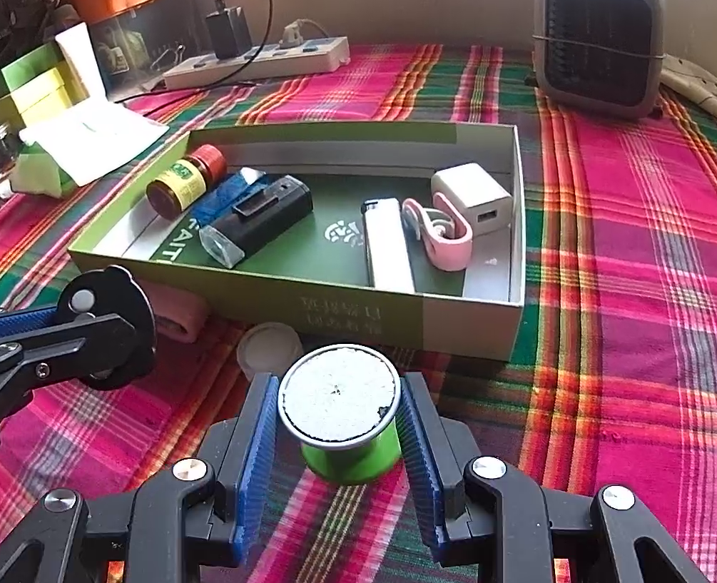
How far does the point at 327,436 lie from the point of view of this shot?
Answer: 11.0cm
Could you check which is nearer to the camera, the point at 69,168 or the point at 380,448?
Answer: The point at 380,448
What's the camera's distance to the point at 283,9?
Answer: 60.0cm
